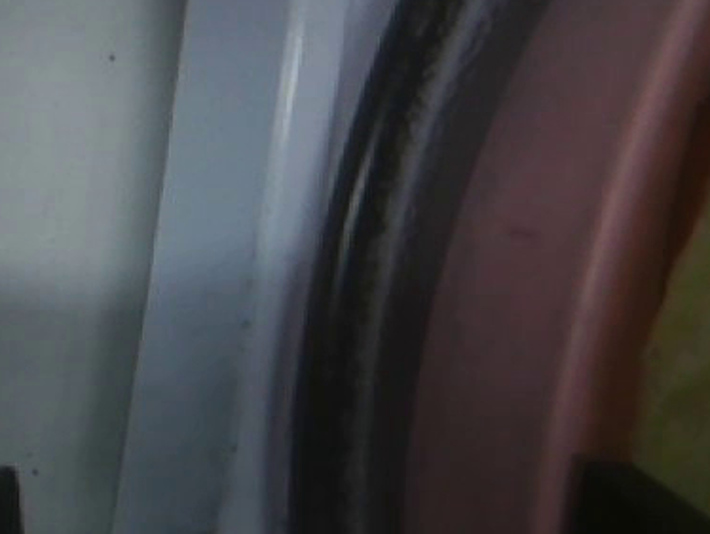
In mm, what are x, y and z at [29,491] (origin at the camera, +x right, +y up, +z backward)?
(-52, -36, -149)

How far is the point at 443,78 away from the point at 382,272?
2.4 centimetres

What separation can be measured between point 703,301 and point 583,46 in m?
0.04

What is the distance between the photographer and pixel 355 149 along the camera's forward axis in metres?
0.12

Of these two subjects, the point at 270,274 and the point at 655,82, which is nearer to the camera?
the point at 655,82

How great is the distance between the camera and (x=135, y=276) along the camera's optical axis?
0.16 m

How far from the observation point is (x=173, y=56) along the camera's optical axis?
157 millimetres

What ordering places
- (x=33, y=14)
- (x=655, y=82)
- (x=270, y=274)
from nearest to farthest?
(x=655, y=82) → (x=270, y=274) → (x=33, y=14)

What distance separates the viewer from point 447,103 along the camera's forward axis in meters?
0.12

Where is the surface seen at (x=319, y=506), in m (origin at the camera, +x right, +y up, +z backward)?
(-0.004, -0.029, -0.115)

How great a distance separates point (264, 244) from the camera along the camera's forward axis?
11.5 centimetres

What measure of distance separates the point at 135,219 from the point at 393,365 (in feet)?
0.20

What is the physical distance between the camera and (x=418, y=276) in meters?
0.11

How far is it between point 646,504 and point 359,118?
55mm

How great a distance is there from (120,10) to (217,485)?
3.11 inches

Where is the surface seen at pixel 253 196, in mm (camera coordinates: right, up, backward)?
(-13, 9, -117)

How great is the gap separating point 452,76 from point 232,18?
3.1 cm

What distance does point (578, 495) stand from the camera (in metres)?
0.12

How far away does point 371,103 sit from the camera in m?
0.12

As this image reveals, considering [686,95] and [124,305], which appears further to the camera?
[124,305]

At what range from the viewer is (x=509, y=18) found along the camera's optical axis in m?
0.12

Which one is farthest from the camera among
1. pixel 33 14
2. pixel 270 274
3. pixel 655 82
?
pixel 33 14
